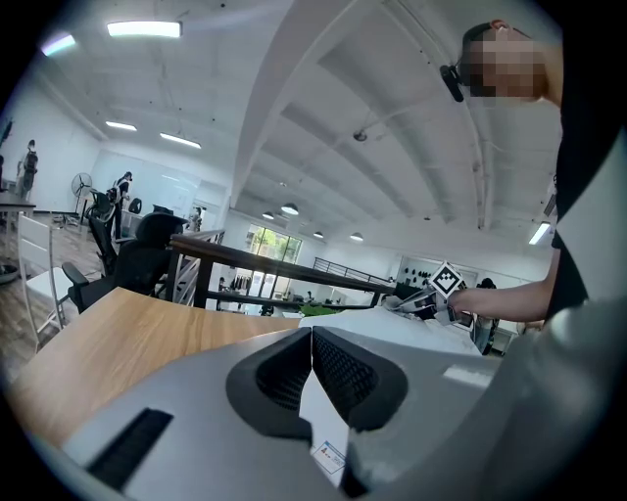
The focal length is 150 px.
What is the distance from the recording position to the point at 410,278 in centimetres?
550.6

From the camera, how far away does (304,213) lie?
7351mm

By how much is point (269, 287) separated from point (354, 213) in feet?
20.463

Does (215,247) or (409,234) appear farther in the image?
(409,234)

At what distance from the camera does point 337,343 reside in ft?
0.256

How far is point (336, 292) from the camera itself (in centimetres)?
690.6

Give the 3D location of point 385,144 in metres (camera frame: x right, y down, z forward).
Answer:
(1.530, -2.303, 2.580)

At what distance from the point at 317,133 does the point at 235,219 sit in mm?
5525

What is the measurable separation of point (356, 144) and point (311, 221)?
16.636 feet

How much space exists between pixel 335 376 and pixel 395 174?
4553mm

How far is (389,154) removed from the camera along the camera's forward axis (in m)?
2.824

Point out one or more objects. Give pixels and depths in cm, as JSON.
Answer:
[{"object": "microwave", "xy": [410, 329], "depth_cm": 29.1}]

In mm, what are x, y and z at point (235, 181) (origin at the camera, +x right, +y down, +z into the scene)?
(-1788, -1617, 2987)

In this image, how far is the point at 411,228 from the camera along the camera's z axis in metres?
5.096

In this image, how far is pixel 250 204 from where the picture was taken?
6.679 metres

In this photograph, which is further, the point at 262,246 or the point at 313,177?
the point at 262,246

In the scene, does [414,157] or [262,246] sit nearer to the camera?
[414,157]

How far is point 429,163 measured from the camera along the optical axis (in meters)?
2.501
